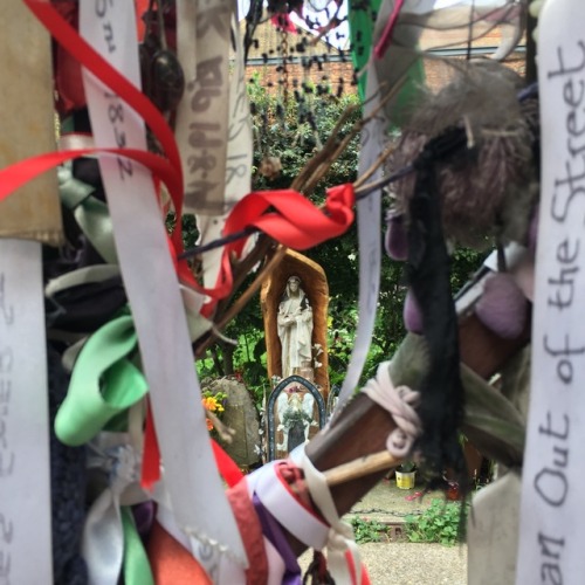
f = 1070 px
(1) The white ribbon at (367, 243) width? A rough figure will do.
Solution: 20 mm.
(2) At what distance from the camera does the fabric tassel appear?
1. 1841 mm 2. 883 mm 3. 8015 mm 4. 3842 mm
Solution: 2
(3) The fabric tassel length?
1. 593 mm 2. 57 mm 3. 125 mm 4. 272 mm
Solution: 4
